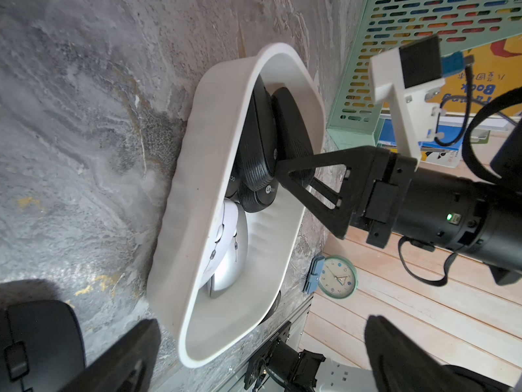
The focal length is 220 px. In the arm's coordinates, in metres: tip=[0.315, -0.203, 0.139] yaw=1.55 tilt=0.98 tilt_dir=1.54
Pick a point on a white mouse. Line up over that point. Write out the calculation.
White mouse: at (222, 241)
Where the gripper would land: (118, 229)
Error right in the picture: about 0.056 m
Error up in the picture: about -0.026 m
Picture right, in the arm's axes = (cos(yaw), sin(yaw)) = (cos(1.55), sin(1.55)) = (0.021, 1.000)
Picture up, in the arm's axes = (-sin(yaw), cos(yaw)) = (-1.000, 0.021)
Move = error right * picture right + error up * picture up = 0.056 * (0.021, 1.000) + (-0.026) * (-1.000, 0.021) = (0.027, 0.055) m
Target = tip + move = (0.315, -0.203) + (0.027, 0.055) = (0.342, -0.148) m
Length of the move = sqrt(0.027^2 + 0.055^2) = 0.061 m
Lined up before the move (within 0.02 m)? 0.061 >= 0.02, so no
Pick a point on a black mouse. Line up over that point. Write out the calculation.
Black mouse: at (20, 350)
Where the gripper would land: (118, 229)
Error right in the picture: about -0.065 m
Error up in the picture: about -0.029 m
Picture right, in the arm's axes = (cos(yaw), sin(yaw)) = (cos(1.55), sin(1.55)) = (0.021, 1.000)
Picture up, in the arm's axes = (-sin(yaw), cos(yaw)) = (-1.000, 0.021)
Move = error right * picture right + error up * picture up = -0.065 * (0.021, 1.000) + (-0.029) * (-1.000, 0.021) = (0.028, -0.066) m
Target = tip + move = (0.315, -0.203) + (0.028, -0.066) = (0.343, -0.269) m
Length of the move = sqrt(0.028^2 + (-0.066)^2) = 0.072 m
Lined up before the move (within 0.02 m)? 0.072 >= 0.02, so no
